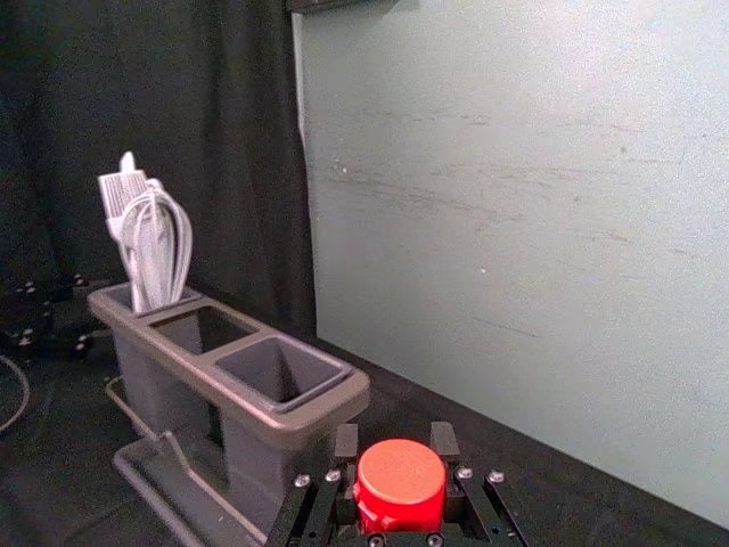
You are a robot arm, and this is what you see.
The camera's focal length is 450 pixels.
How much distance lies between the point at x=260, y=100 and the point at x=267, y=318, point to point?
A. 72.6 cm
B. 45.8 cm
B
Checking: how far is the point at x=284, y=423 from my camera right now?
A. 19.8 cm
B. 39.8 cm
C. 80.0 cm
A
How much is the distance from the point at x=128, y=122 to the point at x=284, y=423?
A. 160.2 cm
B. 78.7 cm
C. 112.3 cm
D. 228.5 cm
B
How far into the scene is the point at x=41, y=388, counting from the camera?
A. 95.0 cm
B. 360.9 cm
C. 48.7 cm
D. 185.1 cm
C
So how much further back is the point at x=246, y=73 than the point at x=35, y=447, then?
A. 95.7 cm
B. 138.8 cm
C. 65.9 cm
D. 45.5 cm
D
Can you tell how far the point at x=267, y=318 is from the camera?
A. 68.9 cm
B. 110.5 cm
A
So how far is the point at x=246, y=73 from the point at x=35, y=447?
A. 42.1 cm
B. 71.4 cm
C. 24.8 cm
B
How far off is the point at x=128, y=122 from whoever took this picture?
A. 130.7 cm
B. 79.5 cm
B
